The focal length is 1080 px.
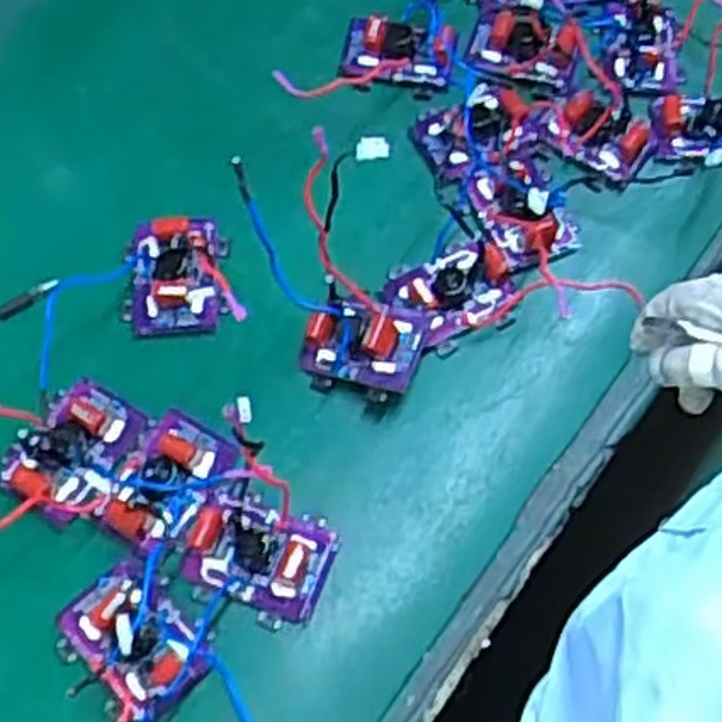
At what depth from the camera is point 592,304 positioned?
0.845 metres

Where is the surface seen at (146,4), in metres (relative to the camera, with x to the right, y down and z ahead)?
(-0.199, -0.332, 1.002)

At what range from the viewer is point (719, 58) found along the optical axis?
0.928 m

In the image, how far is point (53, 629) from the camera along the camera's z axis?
0.768 m

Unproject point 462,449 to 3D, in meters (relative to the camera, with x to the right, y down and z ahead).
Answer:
(0.077, 0.066, 0.814)

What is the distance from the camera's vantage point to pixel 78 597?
0.770 m

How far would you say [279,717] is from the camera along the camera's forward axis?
73.4cm

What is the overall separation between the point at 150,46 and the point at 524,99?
0.345 m

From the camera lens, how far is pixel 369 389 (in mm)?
816

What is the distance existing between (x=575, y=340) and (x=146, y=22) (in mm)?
493

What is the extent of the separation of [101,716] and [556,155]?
562 millimetres

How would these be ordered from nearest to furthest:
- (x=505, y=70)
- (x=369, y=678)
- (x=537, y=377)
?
(x=369, y=678)
(x=537, y=377)
(x=505, y=70)

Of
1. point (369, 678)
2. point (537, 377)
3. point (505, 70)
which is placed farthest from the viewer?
point (505, 70)

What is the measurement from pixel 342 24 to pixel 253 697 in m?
0.603

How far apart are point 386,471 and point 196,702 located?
204 millimetres

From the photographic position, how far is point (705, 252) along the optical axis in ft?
2.892

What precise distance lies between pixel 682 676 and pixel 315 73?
76.3cm

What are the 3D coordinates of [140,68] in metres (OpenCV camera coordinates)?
(-0.202, -0.267, 0.987)

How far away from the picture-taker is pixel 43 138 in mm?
1010

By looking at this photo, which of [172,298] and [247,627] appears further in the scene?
[172,298]

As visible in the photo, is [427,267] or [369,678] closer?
[369,678]

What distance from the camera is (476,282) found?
84.7cm
